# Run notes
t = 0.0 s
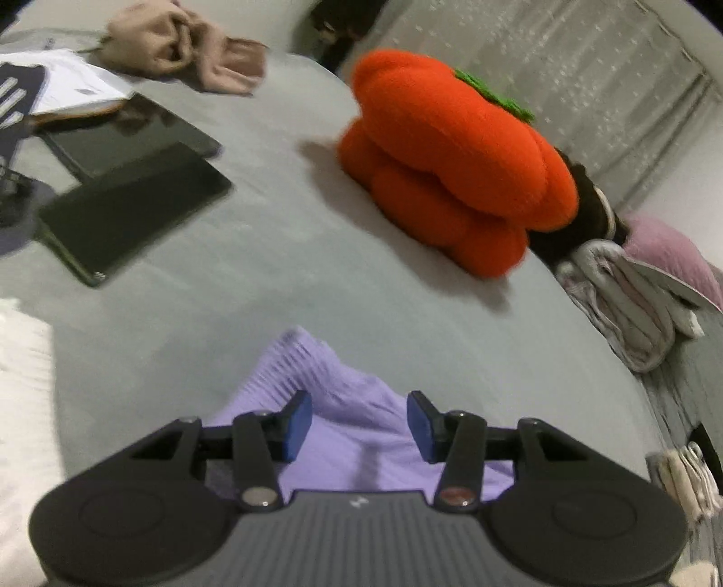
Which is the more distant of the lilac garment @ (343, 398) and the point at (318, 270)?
That's the point at (318, 270).
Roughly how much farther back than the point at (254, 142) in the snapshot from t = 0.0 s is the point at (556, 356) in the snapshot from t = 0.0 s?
It's 10.8 cm deeper.
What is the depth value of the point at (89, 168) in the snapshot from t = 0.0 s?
Approximately 18.4 cm.
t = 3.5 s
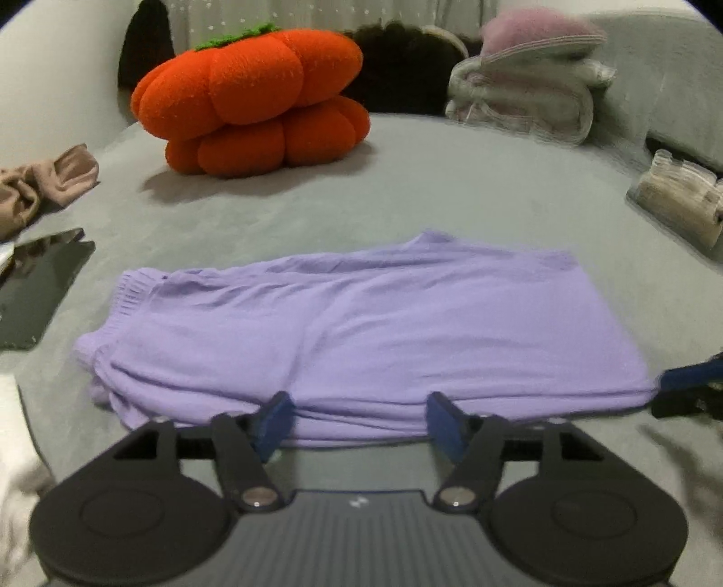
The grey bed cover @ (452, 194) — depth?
It's roughly 40.2 cm from the lens.
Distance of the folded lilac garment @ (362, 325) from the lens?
I'd say 20.5 cm.
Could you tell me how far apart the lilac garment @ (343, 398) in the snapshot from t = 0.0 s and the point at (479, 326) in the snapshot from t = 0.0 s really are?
26.0 cm or so.
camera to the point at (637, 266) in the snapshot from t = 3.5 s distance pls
29.3 cm.
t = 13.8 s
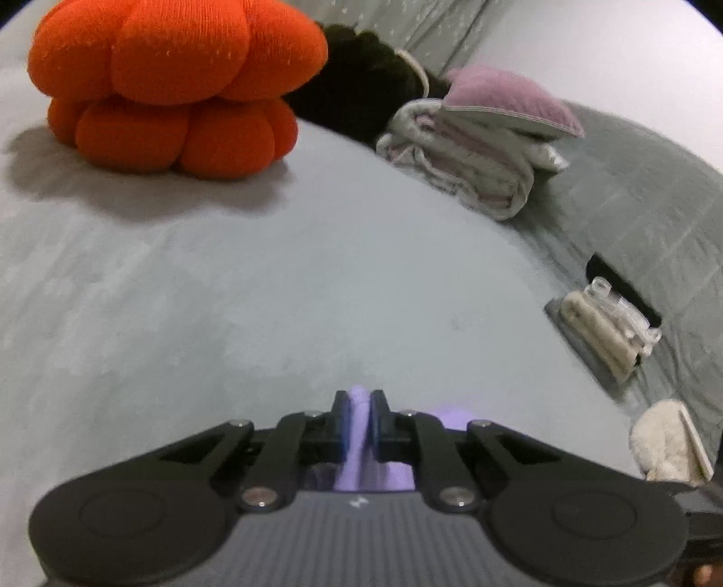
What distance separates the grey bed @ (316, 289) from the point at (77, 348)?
Just about 19.8 cm.
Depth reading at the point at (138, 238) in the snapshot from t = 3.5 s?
About 31.4 cm from the camera.
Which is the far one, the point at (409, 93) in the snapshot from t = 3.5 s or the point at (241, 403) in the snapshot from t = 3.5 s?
The point at (409, 93) in the snapshot from t = 3.5 s is more distant.
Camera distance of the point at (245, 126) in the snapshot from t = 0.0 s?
Approximately 39.9 cm.
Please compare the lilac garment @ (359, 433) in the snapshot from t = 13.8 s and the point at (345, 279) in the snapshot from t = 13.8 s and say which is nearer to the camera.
The lilac garment @ (359, 433) in the snapshot from t = 13.8 s.
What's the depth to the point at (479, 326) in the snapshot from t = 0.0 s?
Close to 37.8 cm.
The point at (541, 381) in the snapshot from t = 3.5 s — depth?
Somewhere near 17.4 cm.
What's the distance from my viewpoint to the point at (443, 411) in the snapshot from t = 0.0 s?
I'd say 24.6 cm.
